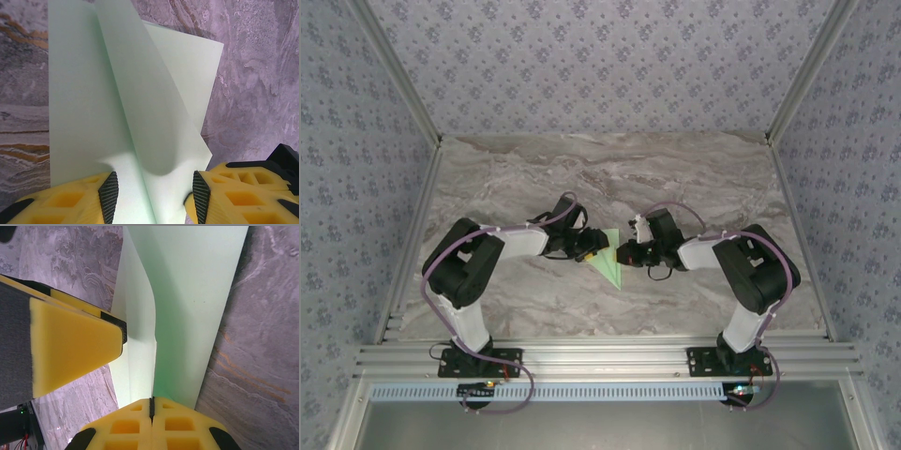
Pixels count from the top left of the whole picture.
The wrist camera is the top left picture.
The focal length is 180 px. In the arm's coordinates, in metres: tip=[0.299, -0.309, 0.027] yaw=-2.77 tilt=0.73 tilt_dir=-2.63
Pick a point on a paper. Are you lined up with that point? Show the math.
Paper: pixel (84, 93)
Going straight down, the gripper lands at: (137, 168)
Error right in the picture ≈ -0.025 m
Error up in the picture ≈ 0.047 m
Picture right, in the arm's axes = (cos(yaw), sin(yaw)) = (cos(-2.77), sin(-2.77)) = (-0.932, -0.363)
Picture up, in the arm's axes = (-sin(yaw), cos(yaw)) = (0.363, -0.932)
Move = error right × picture right + error up × picture up = -0.025 × (-0.932, -0.363) + 0.047 × (0.363, -0.932) = (0.040, -0.035) m
Target = tip + move = (0.299, -0.309) + (0.040, -0.035) = (0.339, -0.344) m
Length of the move = √(0.040² + (-0.035)²) = 0.053 m
Lined up (within 0.02 m)? 0.053 ≥ 0.02, so no
